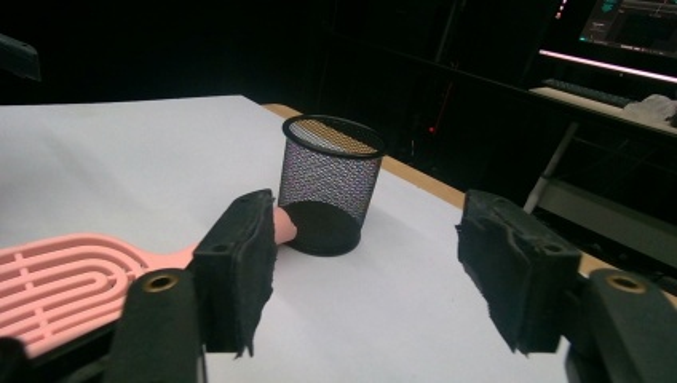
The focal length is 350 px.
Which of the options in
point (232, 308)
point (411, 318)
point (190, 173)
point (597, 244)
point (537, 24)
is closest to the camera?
point (232, 308)

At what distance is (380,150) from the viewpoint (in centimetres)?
27.2

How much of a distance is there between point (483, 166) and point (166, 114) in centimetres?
157.9

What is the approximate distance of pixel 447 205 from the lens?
434mm

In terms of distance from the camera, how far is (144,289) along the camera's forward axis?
6.2cm

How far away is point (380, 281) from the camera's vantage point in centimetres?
28.7

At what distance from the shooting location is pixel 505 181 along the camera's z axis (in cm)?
169.2

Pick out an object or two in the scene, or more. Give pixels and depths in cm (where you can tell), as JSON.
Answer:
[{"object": "hairbrush", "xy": [64, 280], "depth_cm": 18.4}, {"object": "mesh cup", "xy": [329, 184]}, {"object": "lit screen", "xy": [631, 27], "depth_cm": 123.0}]

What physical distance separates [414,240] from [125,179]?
0.294 m

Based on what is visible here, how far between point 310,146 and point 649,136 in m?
1.013

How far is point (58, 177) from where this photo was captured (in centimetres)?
32.3

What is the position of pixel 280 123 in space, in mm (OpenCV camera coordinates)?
(-95, -112, 574)

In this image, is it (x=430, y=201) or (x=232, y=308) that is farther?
(x=430, y=201)

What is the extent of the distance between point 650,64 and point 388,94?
985 mm

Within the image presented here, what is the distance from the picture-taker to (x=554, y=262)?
0.066m

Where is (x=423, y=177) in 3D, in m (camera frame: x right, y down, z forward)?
(0.135, -0.021, 0.546)

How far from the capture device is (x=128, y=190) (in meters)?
0.327

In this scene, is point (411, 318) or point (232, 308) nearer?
point (232, 308)
